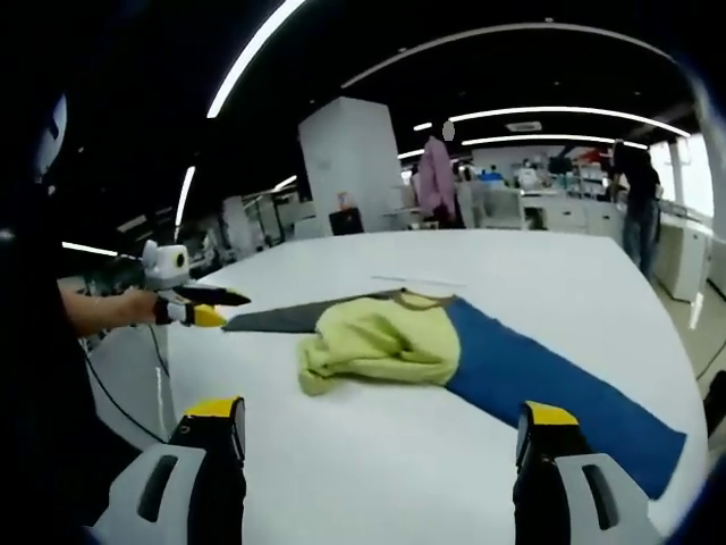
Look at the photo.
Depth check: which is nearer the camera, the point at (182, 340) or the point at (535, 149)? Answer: It's the point at (182, 340).
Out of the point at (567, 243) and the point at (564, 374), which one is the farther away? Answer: the point at (567, 243)
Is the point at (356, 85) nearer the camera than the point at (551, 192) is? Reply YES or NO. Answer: YES.
